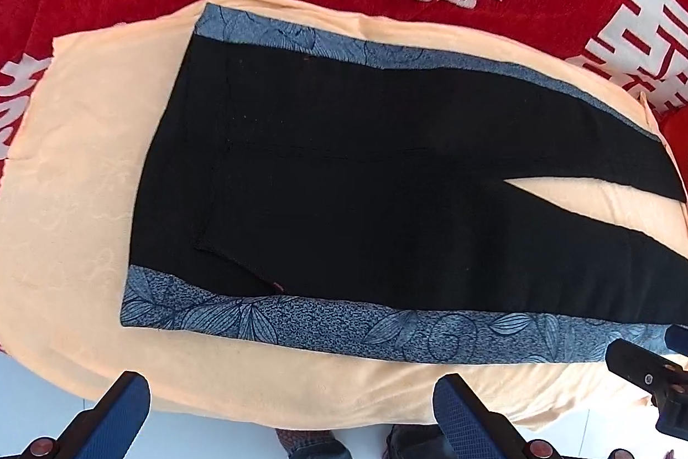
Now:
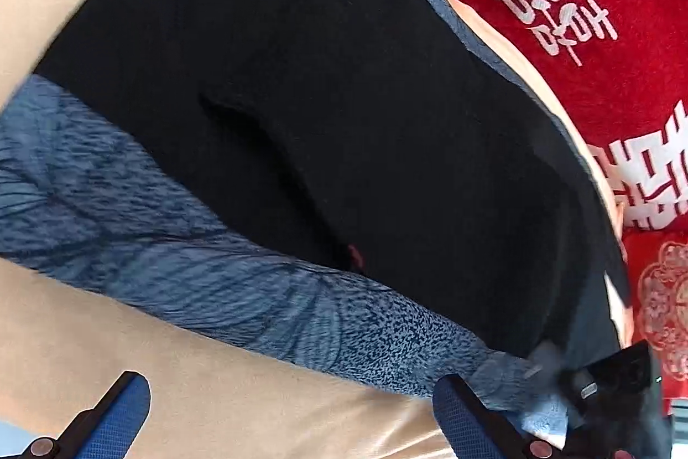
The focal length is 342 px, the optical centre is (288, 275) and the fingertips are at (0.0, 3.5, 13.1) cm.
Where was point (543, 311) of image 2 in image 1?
[462, 267]
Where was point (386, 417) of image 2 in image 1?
[354, 364]
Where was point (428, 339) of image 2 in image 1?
[323, 317]
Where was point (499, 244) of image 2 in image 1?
[391, 239]
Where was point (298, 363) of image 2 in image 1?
[263, 341]
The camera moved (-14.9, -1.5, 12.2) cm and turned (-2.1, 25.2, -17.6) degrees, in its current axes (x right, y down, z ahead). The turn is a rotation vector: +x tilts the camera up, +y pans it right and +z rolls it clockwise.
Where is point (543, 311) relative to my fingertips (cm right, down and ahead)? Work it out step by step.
In image 1: (462, 267)
Lens distortion: too large to triangulate
Depth ≈ 18.3 cm
Right of the camera ≈ 17.2 cm
Down from the camera ≈ 2.5 cm
From the fingertips = (right, down, depth) - fingertips = (17.2, 2.5, 18.3) - (0.0, 3.5, 13.1) = (17.2, -1.0, 5.2) cm
Between the fingers? no
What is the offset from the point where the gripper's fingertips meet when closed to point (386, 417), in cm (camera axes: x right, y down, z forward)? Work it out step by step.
In image 1: (354, 364)
Lens distortion: noticeable, but triangulation still works here
Without the rotation = (354, 364) rotated by (2.1, -25.2, 17.6) degrees = (174, 346)
Parallax in x = 174 - 386 = -212 px
Pixels from centre = 174 - 288 = -114 px
Depth = (focal length * move right - pixels from centre * move ahead) / parallax = (342 * (-14.9) - (-114) * 12.2) / (-212) = (-5095.8 - (-1390.8)) / (-212) = -3705 / (-212) = 17.5 cm
Right of the camera ≈ 5.5 cm
Down from the camera ≈ 8.0 cm
From the fingertips = (right, down, depth) - fingertips = (5.5, 8.0, 17.5) - (0.0, 3.5, 13.1) = (5.5, 4.5, 4.4) cm
Between the fingers? no
